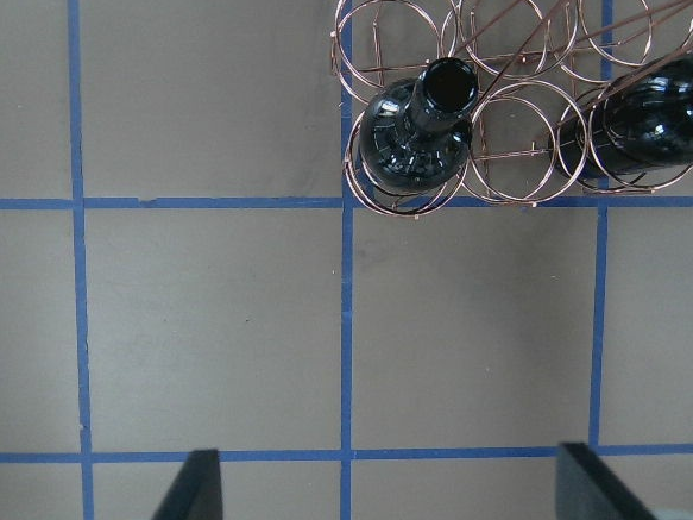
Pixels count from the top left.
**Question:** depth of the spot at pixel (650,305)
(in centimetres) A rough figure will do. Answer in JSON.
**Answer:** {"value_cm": 52}

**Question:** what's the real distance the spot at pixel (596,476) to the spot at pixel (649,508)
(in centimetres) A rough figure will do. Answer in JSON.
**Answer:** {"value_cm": 52}

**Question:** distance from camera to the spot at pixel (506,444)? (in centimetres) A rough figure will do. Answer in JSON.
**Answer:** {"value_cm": 53}

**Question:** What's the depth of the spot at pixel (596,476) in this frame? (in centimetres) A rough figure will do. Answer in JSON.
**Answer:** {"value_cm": 12}

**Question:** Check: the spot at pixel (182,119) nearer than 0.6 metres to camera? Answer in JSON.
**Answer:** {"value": true}

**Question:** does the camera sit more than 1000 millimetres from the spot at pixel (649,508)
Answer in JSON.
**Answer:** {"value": false}

